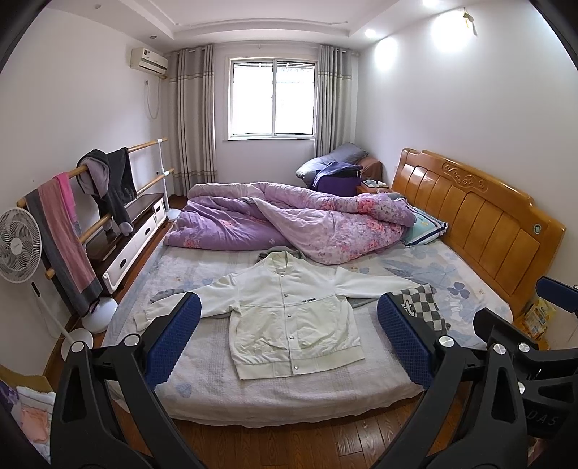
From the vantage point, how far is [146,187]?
6.630 feet

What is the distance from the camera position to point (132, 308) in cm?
76.5

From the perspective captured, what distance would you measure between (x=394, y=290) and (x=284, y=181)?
9.621ft

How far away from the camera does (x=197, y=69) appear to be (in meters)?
2.447

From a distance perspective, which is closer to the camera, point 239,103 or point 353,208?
point 353,208

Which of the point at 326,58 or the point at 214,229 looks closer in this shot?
the point at 214,229

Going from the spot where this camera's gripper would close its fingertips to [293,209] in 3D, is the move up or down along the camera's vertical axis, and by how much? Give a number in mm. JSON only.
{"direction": "up", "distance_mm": 181}

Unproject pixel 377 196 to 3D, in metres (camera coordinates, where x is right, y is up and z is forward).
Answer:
(0.572, 0.227, 1.338)

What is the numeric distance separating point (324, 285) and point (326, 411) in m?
0.571

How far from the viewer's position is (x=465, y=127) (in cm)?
112.6

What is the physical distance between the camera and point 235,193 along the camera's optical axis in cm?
167.5

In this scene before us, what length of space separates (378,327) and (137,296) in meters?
1.078

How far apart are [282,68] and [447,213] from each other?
10.360ft

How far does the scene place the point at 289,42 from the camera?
2491 millimetres

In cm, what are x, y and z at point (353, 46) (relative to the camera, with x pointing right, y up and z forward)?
(100.6, 289.7, 243.5)

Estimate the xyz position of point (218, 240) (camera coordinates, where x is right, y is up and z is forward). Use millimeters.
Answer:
(-408, -49, 1232)

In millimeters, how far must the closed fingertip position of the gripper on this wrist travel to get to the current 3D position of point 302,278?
926

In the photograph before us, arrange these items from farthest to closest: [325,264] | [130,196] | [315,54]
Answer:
[315,54] > [130,196] > [325,264]

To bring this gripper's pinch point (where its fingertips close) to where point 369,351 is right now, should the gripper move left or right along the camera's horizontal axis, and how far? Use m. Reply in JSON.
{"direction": "right", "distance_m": 0.292}

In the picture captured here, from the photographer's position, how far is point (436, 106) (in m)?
1.395

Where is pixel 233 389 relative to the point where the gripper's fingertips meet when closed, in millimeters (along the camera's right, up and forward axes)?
(-174, -460, 418)

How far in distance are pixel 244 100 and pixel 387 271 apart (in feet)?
10.725

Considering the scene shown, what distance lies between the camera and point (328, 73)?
2.727 metres

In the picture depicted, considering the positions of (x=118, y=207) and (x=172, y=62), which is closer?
(x=118, y=207)

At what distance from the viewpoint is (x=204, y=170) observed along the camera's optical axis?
326.5 centimetres

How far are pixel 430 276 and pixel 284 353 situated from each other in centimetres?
91.1

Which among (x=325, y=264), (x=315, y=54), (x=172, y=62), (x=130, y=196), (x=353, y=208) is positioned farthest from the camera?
(x=315, y=54)
